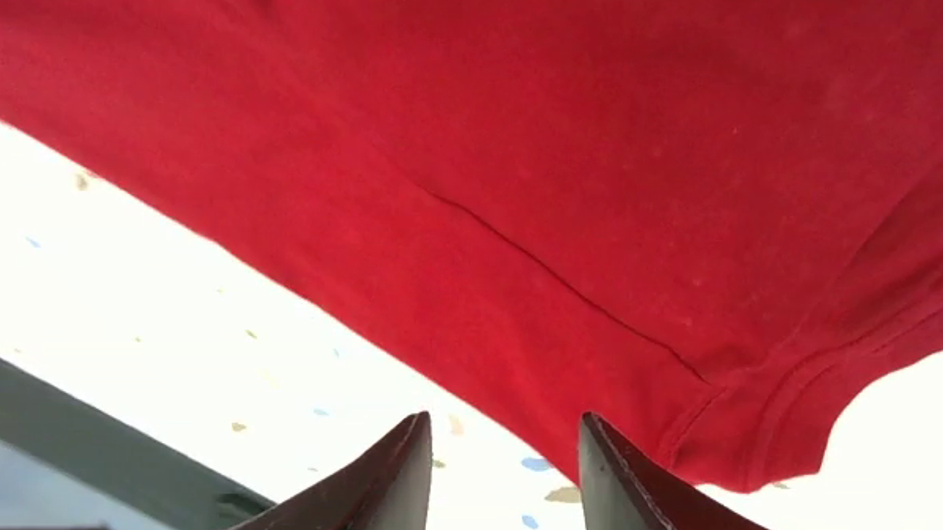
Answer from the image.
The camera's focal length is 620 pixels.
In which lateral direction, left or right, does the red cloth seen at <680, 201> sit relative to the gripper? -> Right.
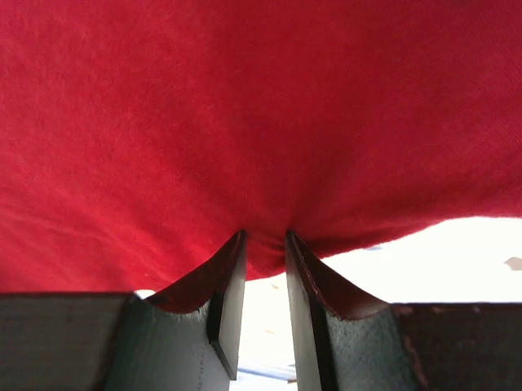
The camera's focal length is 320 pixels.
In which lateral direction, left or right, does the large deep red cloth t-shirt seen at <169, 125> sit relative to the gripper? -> Left.
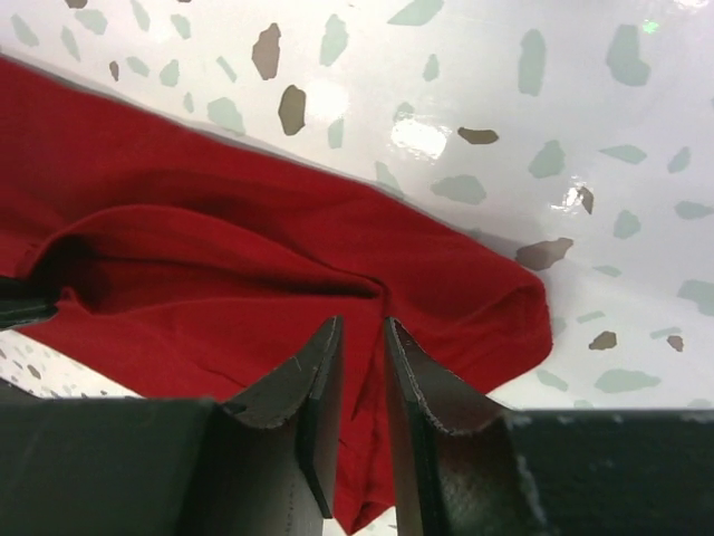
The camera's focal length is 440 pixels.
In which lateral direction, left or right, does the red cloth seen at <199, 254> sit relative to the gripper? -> Left.
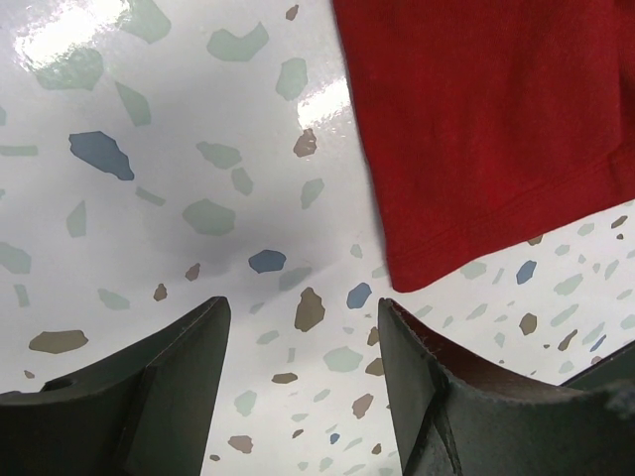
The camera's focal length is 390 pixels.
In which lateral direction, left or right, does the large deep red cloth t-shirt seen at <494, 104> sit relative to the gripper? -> Right.
